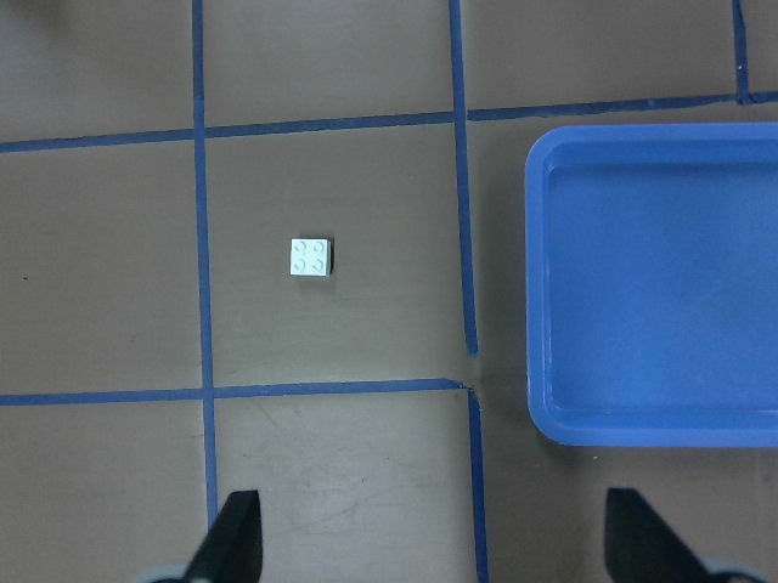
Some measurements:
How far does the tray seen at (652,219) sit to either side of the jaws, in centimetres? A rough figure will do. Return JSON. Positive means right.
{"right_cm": 21}

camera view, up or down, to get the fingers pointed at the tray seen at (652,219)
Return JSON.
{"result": "up"}

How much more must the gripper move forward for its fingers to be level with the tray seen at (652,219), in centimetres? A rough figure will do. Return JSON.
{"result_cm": 34}

